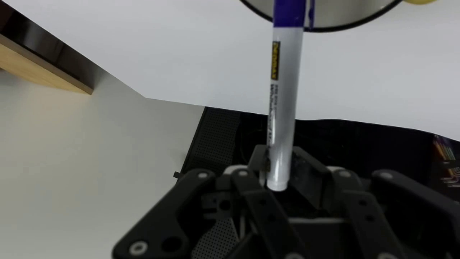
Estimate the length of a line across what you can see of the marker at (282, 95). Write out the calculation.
Physical size ≈ 1.5 cm
Opposite edges: (269, 94), (296, 96)
Size in the image = √((296 − 269)² + (96 − 94)²) = 27 px
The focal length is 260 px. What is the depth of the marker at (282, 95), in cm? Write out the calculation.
Distance from the camera = focal length × physical size ÷ size in the image = 260 × 1.5 ÷ 27 = 14.4 cm
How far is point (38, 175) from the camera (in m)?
1.227
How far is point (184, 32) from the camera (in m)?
0.369
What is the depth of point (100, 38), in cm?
47.5
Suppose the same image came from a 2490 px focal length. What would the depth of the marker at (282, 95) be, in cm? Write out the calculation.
Distance from the camera = focal length × physical size ÷ size in the image = 2490 × 1.5 ÷ 27 = 138.3 cm
